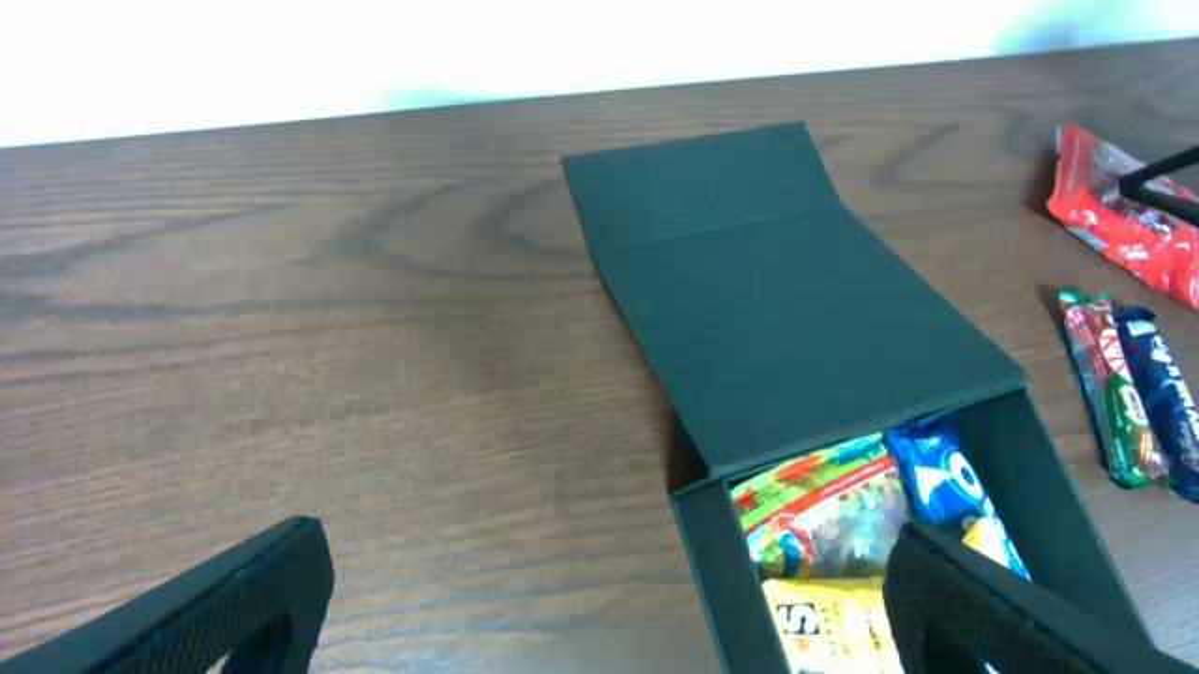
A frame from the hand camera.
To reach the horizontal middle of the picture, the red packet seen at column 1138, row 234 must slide left.
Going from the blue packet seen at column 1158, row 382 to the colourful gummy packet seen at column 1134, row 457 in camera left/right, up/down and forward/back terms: 1.3 in to the left, 1.9 in down and 0.7 in back.
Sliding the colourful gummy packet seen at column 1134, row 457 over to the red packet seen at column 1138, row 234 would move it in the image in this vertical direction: up.
